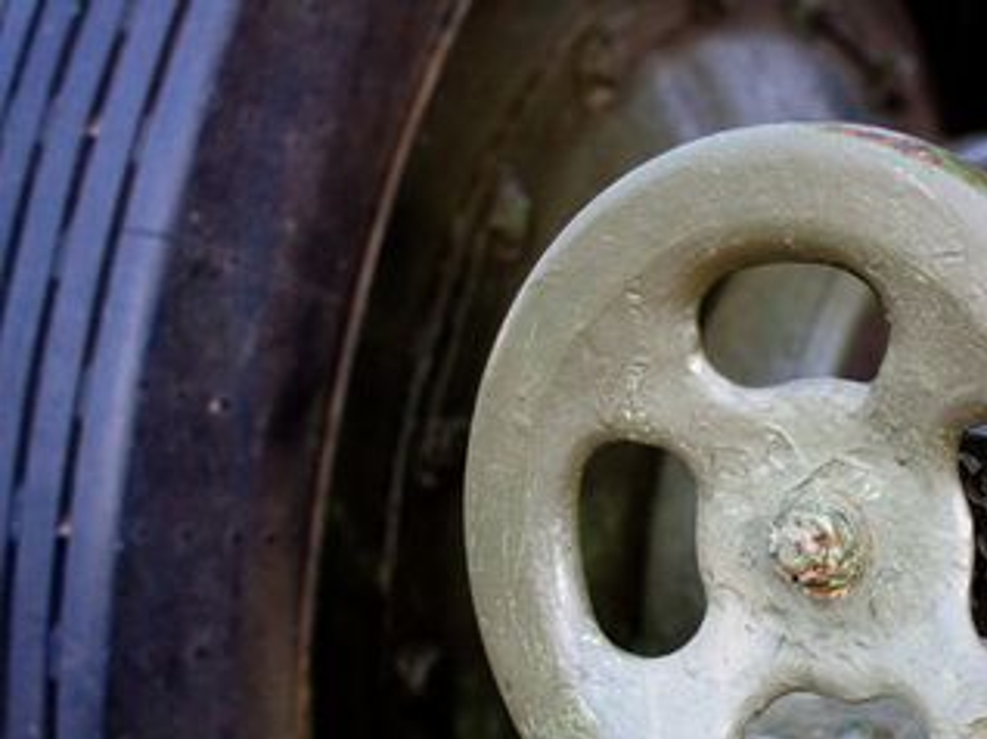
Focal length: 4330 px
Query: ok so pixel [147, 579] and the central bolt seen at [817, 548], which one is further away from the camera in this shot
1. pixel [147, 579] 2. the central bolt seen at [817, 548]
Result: 1
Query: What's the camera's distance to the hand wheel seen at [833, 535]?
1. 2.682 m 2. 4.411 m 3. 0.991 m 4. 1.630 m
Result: 3
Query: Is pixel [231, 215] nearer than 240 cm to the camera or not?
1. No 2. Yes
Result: 2
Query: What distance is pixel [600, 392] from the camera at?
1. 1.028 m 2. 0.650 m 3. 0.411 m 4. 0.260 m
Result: 1
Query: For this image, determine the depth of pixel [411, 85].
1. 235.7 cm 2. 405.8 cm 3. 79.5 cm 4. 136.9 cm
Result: 4
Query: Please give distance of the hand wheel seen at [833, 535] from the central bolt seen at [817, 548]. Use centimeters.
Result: 0.5 cm
